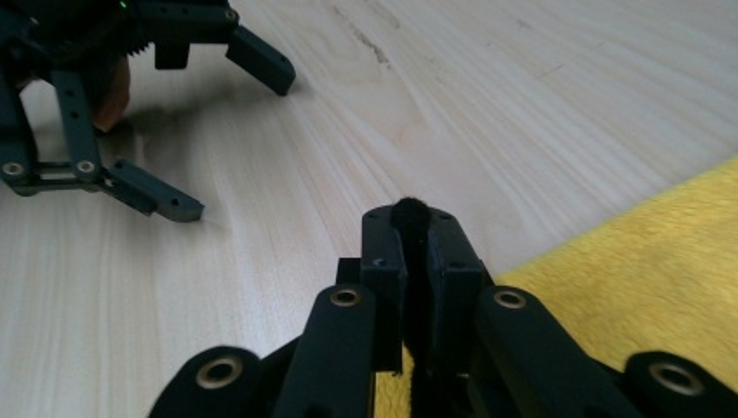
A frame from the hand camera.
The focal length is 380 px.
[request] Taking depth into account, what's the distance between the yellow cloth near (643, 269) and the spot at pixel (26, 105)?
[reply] 0.420 m
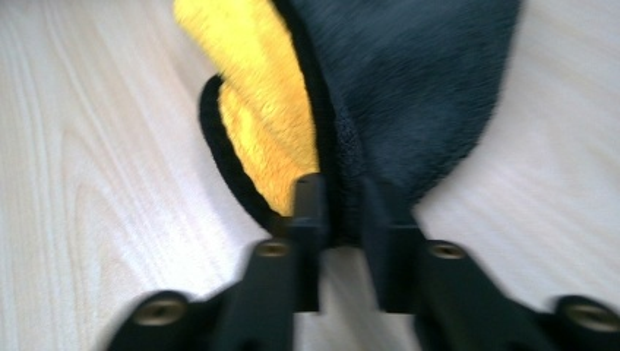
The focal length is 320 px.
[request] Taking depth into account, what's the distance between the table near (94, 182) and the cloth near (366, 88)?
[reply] 0.131 m
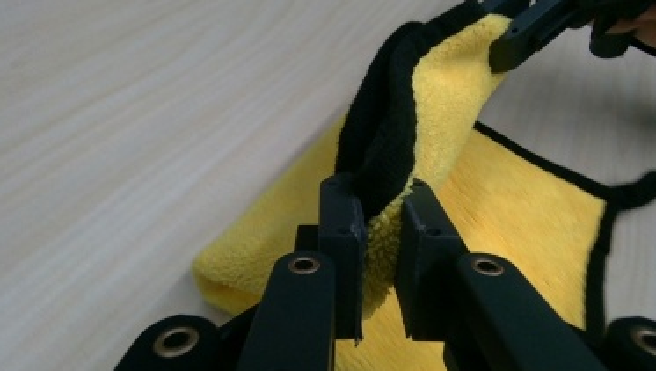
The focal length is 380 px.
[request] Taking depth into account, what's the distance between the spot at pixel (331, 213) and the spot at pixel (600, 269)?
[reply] 0.209 m
